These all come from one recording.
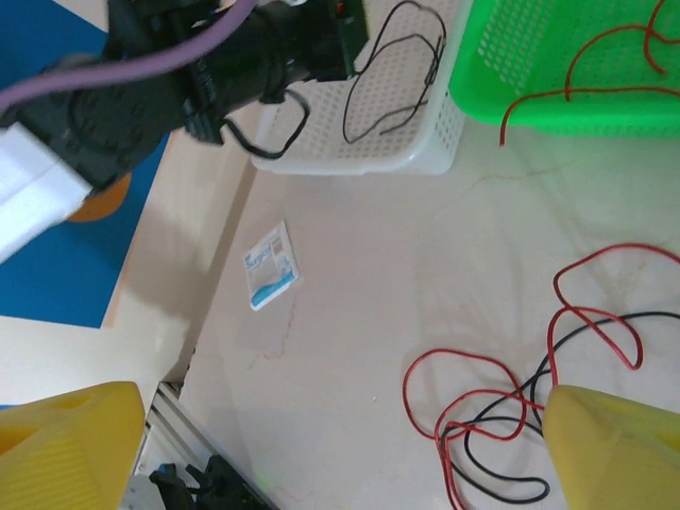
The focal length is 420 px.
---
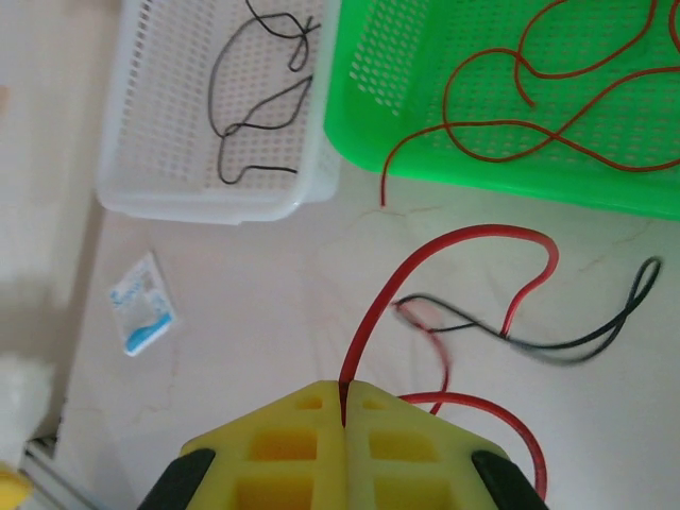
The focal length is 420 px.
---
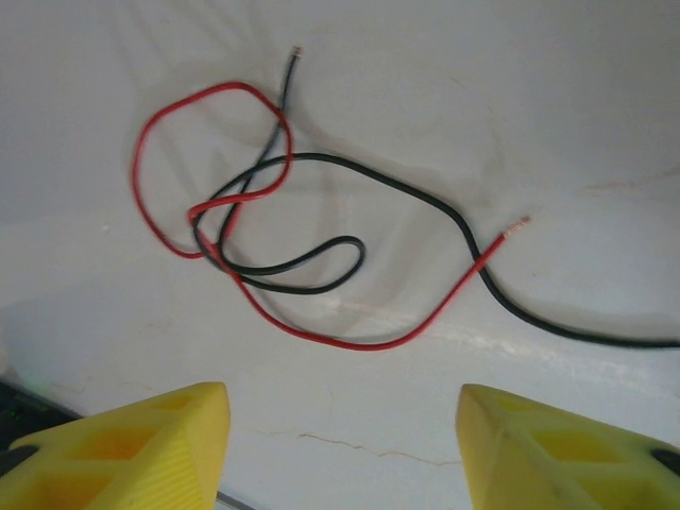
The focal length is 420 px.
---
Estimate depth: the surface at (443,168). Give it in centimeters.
16.7 centimetres.
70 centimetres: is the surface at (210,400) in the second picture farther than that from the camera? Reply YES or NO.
NO.
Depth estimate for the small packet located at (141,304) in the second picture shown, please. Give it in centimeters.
51.3 centimetres.
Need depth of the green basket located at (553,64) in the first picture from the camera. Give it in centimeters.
38.4 centimetres.
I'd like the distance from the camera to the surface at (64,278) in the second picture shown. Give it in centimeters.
62.2 centimetres.
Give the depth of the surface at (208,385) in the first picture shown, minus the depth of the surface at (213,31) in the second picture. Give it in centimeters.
14.2 centimetres.
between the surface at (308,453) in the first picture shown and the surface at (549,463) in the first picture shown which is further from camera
The surface at (308,453) in the first picture shown.
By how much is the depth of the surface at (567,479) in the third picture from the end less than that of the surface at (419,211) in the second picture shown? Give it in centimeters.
27.3 centimetres.
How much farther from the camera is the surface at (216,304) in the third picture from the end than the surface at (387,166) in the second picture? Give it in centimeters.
40.4 centimetres.
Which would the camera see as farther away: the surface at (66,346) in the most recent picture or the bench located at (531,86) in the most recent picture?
The surface at (66,346) in the most recent picture.
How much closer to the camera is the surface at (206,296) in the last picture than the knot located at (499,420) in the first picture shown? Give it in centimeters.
9.9 centimetres.
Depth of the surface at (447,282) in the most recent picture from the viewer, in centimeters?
17.7 centimetres.
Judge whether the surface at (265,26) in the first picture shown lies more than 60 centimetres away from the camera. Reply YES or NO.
NO.
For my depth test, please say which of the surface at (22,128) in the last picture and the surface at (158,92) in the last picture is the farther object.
The surface at (22,128) in the last picture.
